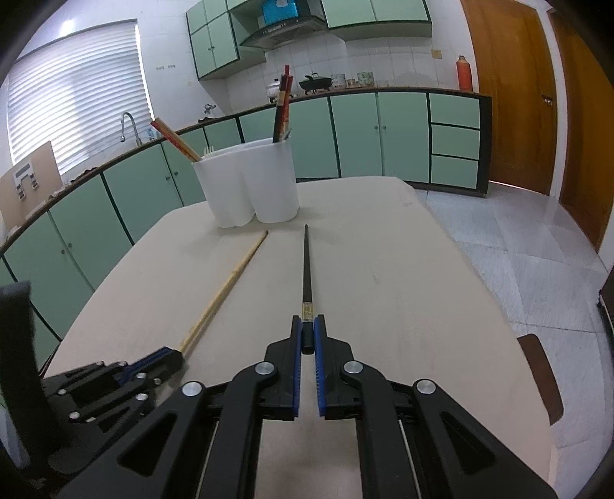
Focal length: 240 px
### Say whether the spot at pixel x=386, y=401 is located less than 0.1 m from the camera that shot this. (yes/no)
Yes.

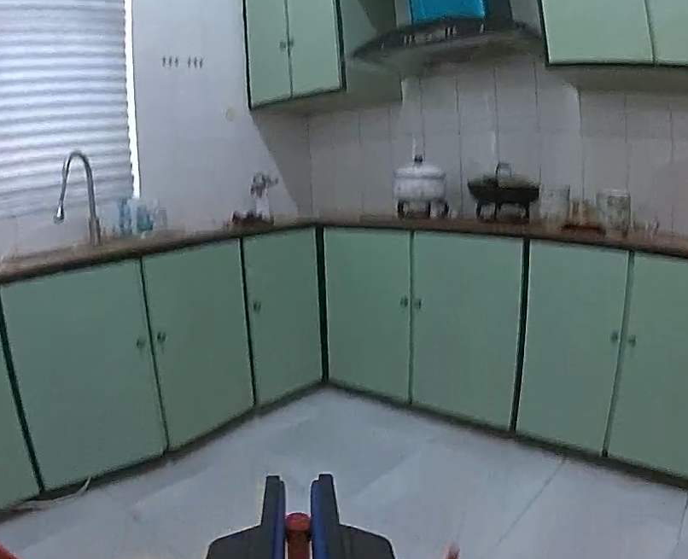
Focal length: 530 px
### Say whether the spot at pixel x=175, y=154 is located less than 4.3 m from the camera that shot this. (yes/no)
Yes.

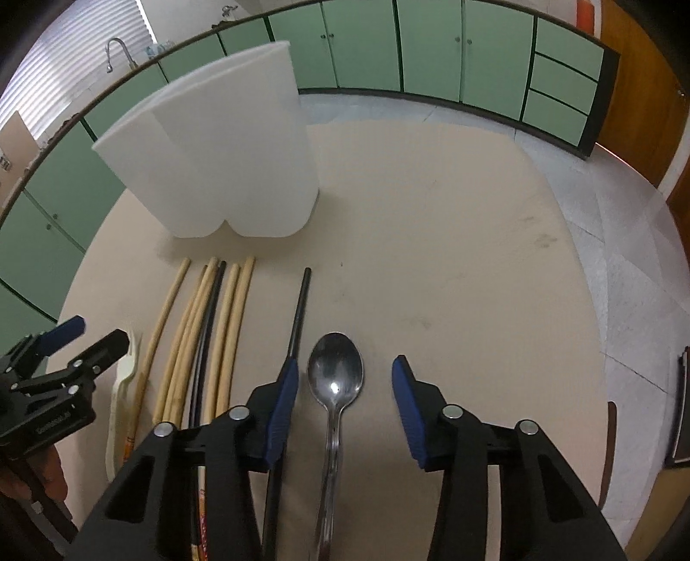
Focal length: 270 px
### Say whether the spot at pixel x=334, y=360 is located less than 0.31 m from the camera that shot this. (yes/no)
Yes.

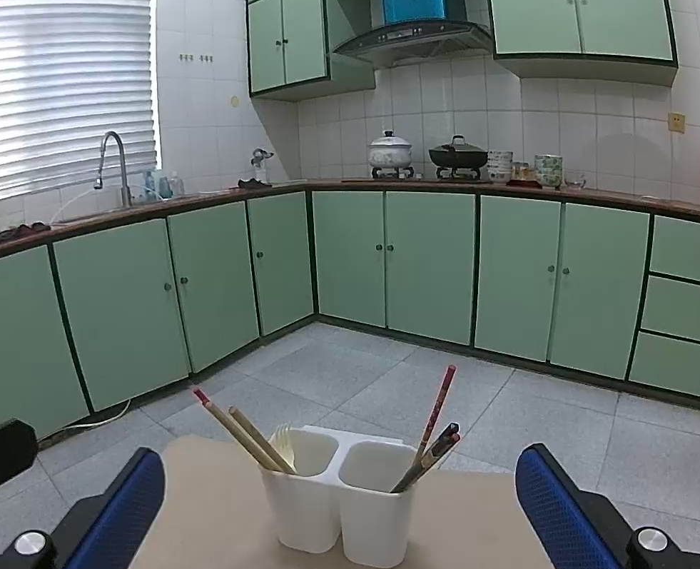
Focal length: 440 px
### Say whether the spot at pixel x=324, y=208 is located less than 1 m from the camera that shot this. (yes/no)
No.

